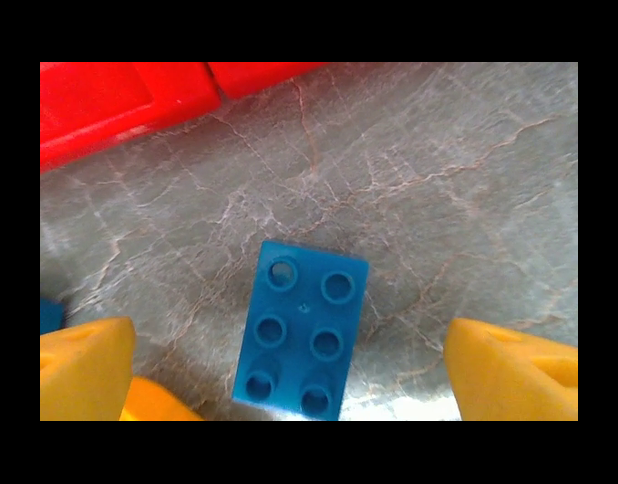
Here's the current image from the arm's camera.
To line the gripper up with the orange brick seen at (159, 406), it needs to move 0.042 metres left.
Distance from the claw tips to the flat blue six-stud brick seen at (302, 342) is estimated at 0.009 metres.
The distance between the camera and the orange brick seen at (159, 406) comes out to 0.111 metres.
